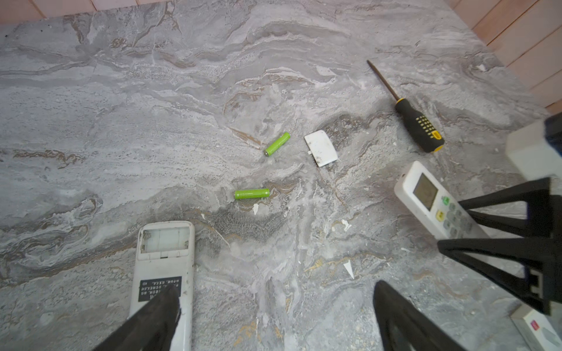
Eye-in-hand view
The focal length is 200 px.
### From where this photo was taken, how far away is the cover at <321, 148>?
about 281 millimetres

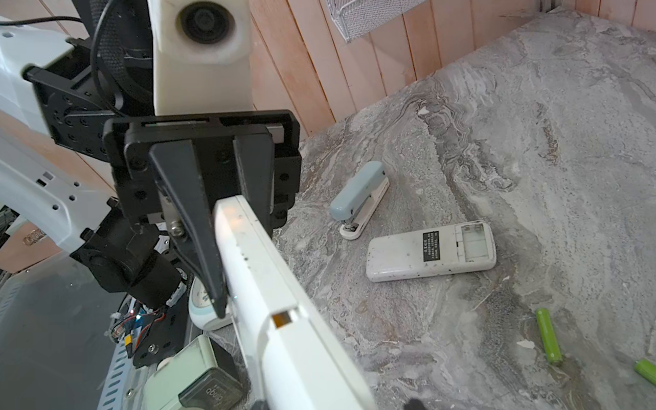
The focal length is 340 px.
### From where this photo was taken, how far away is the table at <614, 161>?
about 361 millimetres

